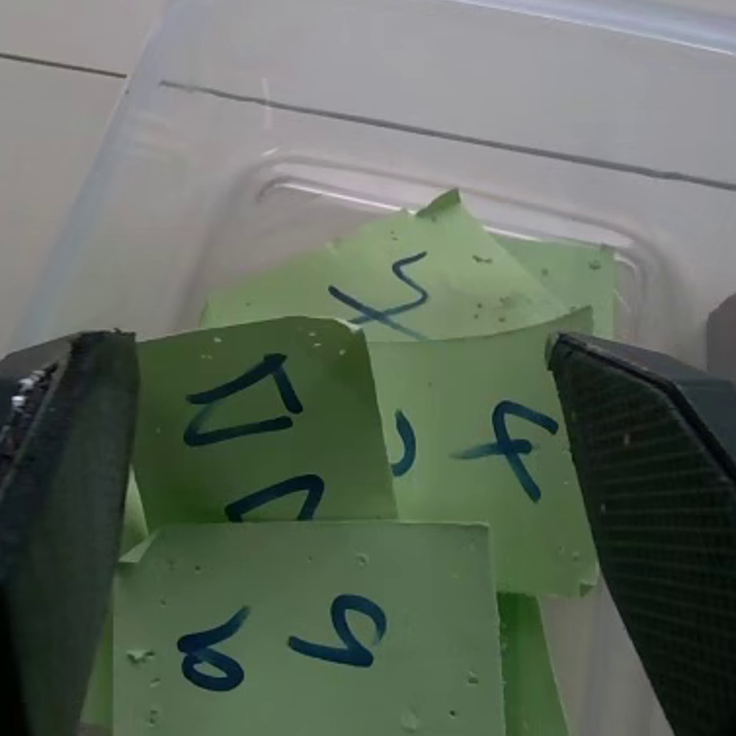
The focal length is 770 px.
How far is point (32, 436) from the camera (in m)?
0.067
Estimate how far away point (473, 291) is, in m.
0.160
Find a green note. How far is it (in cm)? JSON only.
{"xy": [340, 639], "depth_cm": 11.9}
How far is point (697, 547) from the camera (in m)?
0.067
